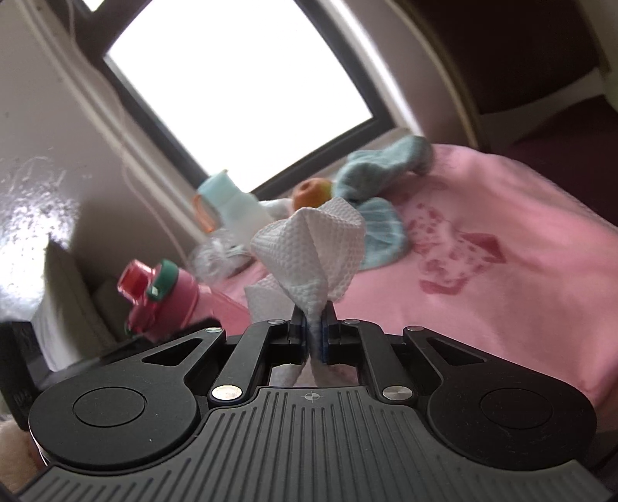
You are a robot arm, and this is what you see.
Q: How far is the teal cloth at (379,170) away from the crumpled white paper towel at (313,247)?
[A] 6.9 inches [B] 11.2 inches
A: B
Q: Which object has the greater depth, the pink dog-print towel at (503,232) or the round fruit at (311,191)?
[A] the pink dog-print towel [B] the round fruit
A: B
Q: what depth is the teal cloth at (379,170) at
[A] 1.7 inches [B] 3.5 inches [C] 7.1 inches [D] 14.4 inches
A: D
